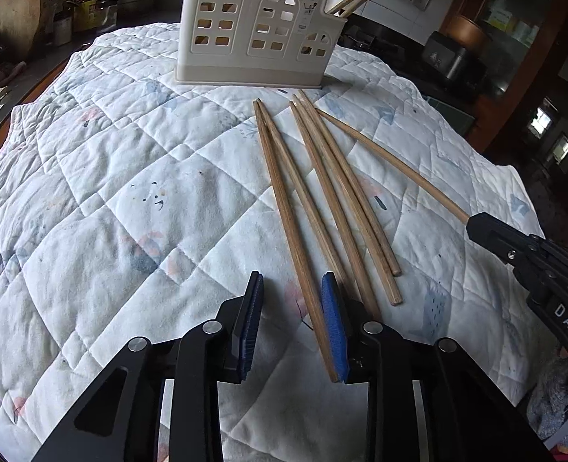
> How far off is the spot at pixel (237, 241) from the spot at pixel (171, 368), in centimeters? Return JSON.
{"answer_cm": 8.5}
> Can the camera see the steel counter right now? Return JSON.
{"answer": false}
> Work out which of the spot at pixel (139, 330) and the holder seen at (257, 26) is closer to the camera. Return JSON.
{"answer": "spot at pixel (139, 330)"}
